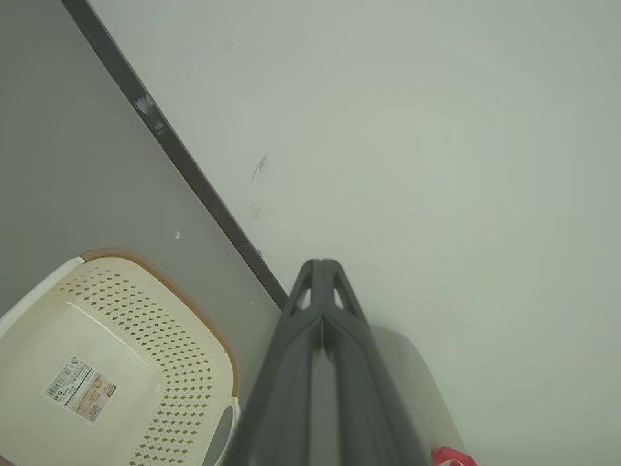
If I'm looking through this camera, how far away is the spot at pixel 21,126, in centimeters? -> 42.5 centimeters
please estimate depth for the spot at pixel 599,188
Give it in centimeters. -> 47.9 centimeters
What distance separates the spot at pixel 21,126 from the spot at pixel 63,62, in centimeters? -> 14.5 centimeters
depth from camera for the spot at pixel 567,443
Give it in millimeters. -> 871 millimeters
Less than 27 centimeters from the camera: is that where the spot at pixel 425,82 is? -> no
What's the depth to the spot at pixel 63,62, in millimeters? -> 495 millimeters
